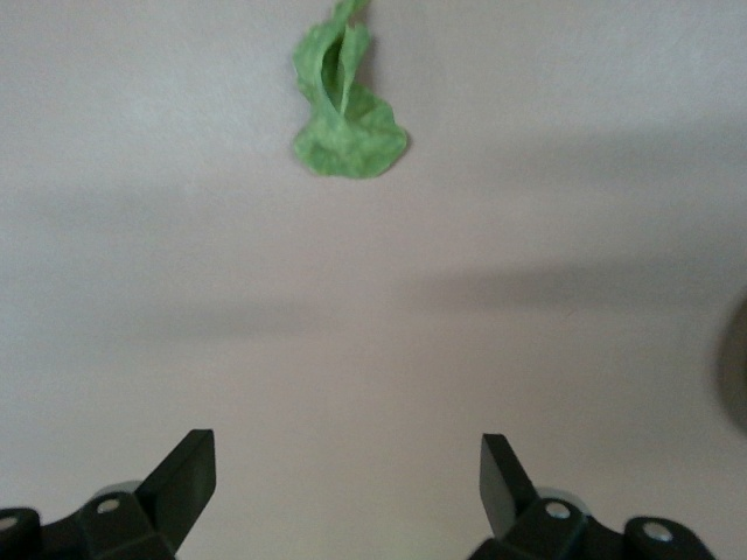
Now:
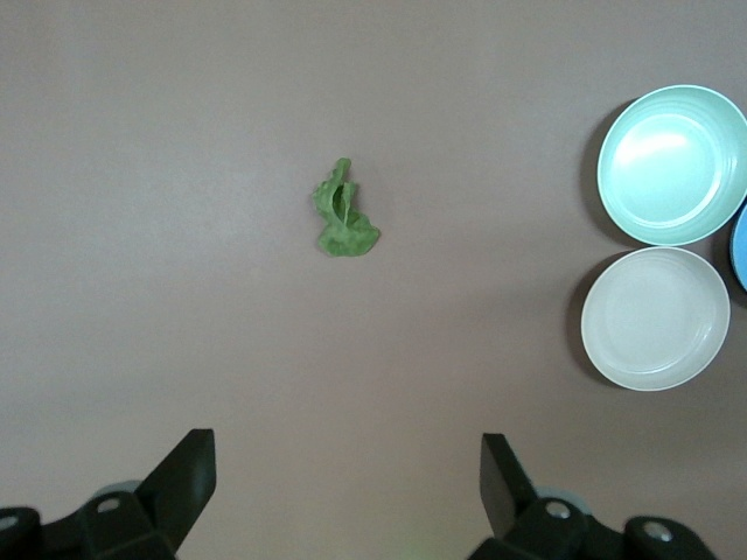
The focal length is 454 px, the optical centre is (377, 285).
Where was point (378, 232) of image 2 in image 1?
[407, 140]
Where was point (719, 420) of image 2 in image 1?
out of view
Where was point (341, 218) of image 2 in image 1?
[335, 103]
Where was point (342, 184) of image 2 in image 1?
[343, 32]
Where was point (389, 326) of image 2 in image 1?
[408, 306]
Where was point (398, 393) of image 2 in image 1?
[411, 411]
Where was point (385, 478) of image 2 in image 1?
[378, 521]
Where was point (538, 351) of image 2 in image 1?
[660, 379]
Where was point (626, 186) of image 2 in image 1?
out of view
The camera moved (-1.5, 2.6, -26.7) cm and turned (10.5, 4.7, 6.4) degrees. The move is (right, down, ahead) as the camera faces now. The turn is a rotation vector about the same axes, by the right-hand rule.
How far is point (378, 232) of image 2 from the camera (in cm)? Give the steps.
Match in image 1: (407, 140)
Lens distortion: small
Without the rotation = (407, 140) rotated by (-10.5, -4.7, -6.4) degrees = (358, 227)
Shift in x = 358 - 378 = -20 px
Pixels from centre = 358 - 377 = -19 px
Depth = (focal length * move right - pixels from centre * move ahead) / shift = (454 * (-1.5) - (-19) * (-26.7)) / (-20) = (-681 - 507.3) / (-20) = -1188.3 / (-20) = 59.4 cm
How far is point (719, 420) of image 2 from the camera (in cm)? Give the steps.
Match in image 1: out of view, so can't triangulate
Depth by eye ≈ 64.5 cm
